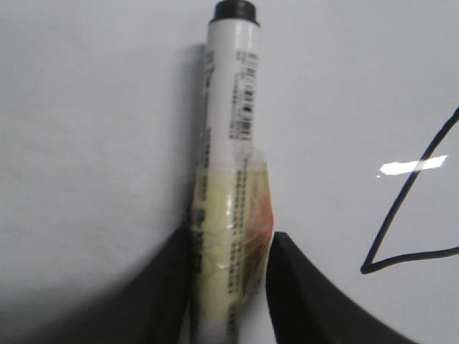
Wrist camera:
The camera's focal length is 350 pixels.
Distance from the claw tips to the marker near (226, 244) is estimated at 2.3 centimeters.
